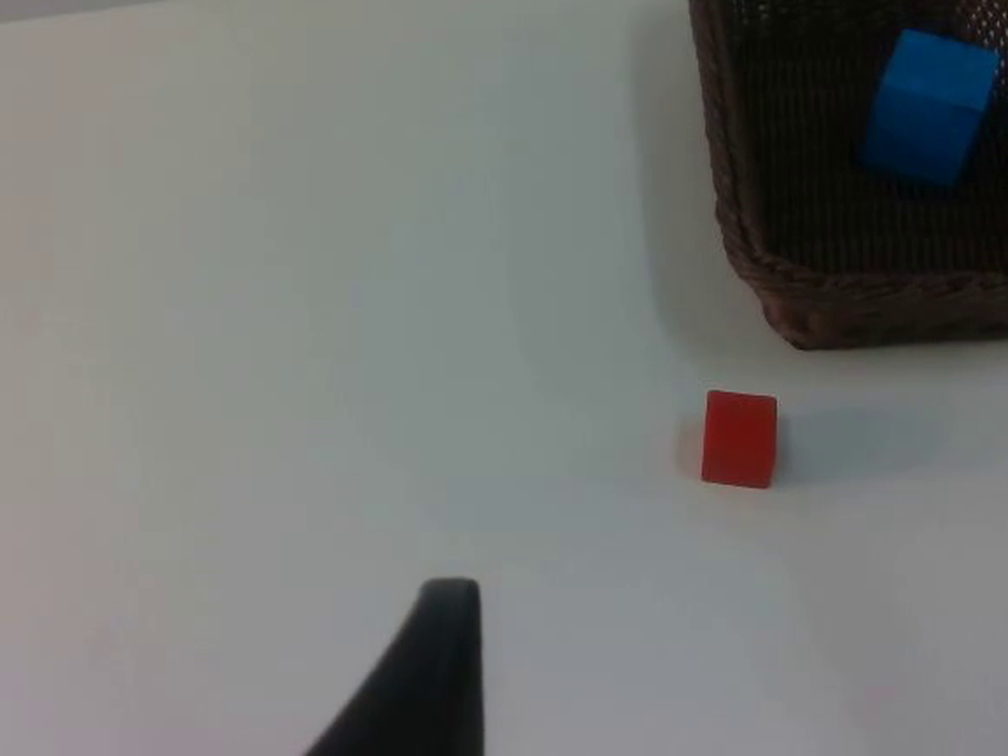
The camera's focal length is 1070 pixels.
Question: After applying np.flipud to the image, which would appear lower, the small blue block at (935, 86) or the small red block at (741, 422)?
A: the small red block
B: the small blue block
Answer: B

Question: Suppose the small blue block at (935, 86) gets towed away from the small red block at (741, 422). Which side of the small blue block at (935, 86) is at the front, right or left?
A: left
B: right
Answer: B

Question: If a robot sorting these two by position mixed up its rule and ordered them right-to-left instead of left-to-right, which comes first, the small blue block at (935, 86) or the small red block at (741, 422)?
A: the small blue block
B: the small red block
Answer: A

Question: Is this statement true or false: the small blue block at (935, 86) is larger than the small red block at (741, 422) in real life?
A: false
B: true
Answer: B

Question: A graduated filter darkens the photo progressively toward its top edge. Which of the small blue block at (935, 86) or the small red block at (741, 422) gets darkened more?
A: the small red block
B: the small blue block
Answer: B

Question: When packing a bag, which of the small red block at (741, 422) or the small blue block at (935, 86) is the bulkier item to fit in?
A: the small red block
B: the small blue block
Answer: B

